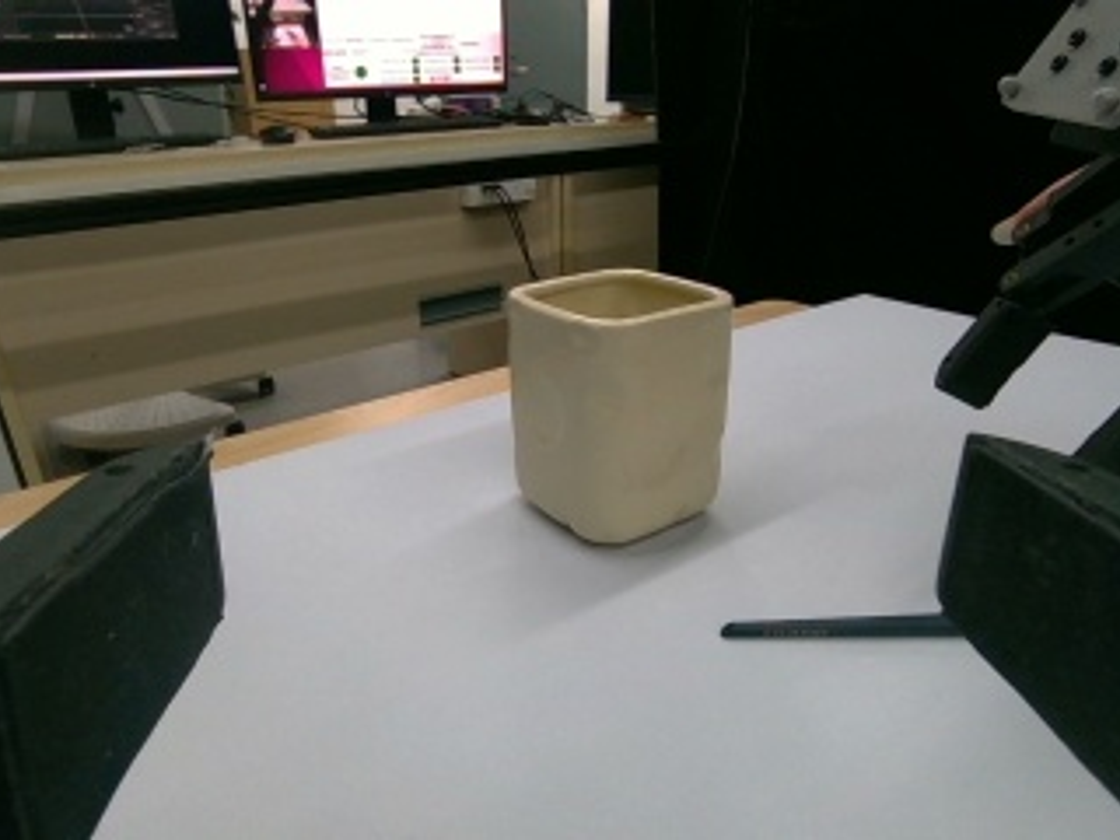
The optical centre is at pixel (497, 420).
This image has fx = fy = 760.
Roughly where is the monitor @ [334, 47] relative to the camera, in meters? Use x right, y up, z backward for the axes and give x, y, z. -> (-0.369, 0.833, -1.699)
Please state where the cup is relative to the camera as three numbers (x, y, z) in meters, using axes x right, y up, z backward. -> (0.047, 0.033, -0.298)
